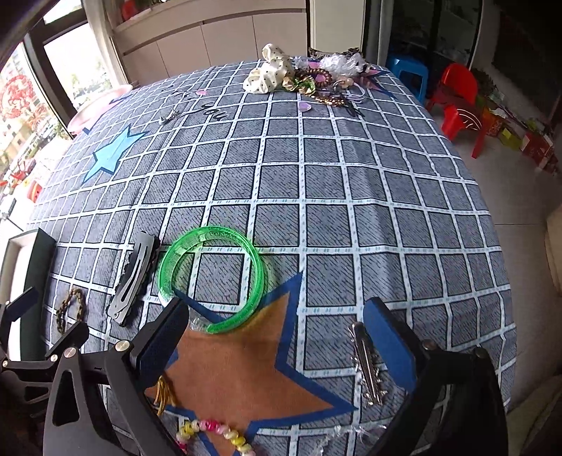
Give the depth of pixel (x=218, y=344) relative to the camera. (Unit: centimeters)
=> Approx. 12.7 cm.
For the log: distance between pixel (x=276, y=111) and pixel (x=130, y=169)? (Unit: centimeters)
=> Approx. 19.6 cm.
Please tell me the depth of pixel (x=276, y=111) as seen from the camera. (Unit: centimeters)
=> Approx. 23.7 cm.
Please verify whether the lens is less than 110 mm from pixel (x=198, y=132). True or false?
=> False.
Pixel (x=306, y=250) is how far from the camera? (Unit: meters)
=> Approx. 0.153 m.
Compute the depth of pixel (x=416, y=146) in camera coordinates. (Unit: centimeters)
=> Approx. 20.5 cm.
